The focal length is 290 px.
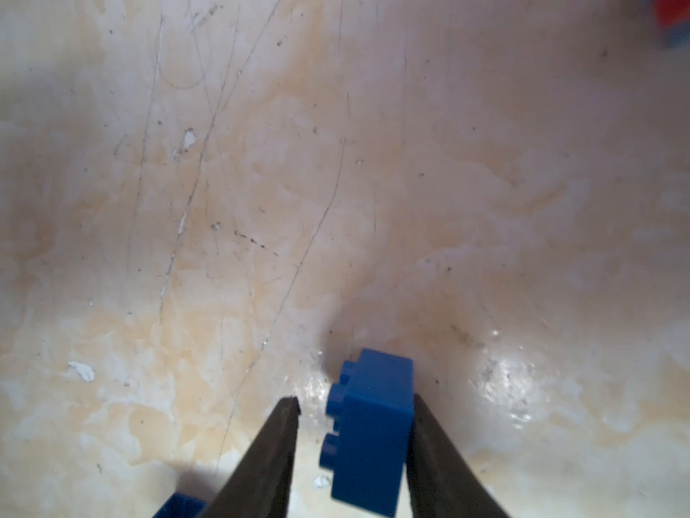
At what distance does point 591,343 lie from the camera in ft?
0.317

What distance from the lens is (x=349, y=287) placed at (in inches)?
4.45

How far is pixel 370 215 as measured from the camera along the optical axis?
10.9cm

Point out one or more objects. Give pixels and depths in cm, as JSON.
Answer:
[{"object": "dark blue brick", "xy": [370, 430], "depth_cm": 8.0}]

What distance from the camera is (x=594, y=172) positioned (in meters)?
0.092

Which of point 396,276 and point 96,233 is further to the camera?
point 96,233

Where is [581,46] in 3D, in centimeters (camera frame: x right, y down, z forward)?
(7.5, -6.3, 9.1)

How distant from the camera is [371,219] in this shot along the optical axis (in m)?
0.109

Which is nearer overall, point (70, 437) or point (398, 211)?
point (398, 211)

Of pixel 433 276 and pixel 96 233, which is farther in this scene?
pixel 96 233

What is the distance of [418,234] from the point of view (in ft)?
0.347

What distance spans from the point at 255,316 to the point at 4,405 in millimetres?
161

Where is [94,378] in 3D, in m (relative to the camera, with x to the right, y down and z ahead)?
(-0.124, 0.055, 0.145)

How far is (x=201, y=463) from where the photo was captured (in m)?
0.134

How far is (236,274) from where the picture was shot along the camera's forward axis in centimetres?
12.3

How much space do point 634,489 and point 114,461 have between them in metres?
0.217

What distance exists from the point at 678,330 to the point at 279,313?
0.136 meters

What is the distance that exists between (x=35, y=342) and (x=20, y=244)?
4.8cm
